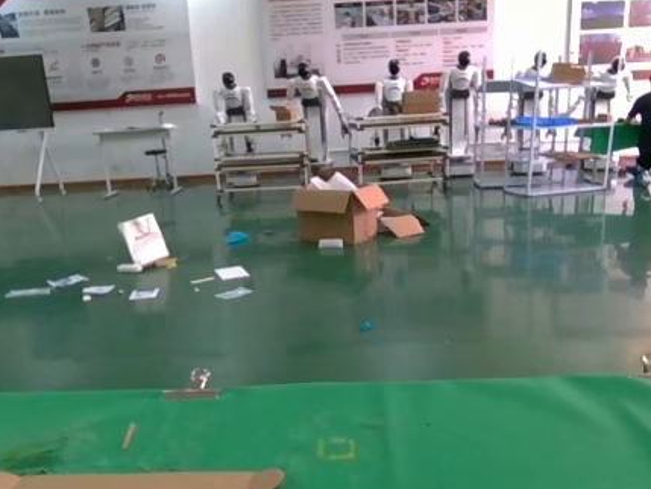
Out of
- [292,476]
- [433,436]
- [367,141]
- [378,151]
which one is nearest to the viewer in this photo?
[292,476]

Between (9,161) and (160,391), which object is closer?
(160,391)

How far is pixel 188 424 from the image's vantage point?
0.680 meters

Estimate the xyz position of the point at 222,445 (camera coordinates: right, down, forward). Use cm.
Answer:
(-11.2, 21.8, 63.3)

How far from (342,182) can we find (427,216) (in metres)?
1.271

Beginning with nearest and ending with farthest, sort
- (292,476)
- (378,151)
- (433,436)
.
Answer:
(292,476) → (433,436) → (378,151)

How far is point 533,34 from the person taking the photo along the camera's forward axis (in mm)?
6756

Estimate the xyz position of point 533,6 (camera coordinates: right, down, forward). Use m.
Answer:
(2.306, -2.625, 6.688)

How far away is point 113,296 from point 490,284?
2234 mm

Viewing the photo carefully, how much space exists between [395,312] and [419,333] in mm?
302

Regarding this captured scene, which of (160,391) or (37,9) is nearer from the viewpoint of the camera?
(160,391)

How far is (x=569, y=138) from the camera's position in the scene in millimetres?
6493

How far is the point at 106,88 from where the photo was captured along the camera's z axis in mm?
6988

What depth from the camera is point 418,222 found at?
15.011 feet

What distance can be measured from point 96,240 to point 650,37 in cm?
607.0

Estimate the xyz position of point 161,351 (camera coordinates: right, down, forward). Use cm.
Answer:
(-75.9, 49.8, 274.7)

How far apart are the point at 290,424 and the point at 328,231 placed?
3606 millimetres

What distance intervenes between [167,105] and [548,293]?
17.143ft

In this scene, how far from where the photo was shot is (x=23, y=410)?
734 mm

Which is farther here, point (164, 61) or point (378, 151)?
point (164, 61)

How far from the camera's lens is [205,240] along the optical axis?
4.715 m

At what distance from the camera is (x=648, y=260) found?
3.830m

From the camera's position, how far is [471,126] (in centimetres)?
677.4
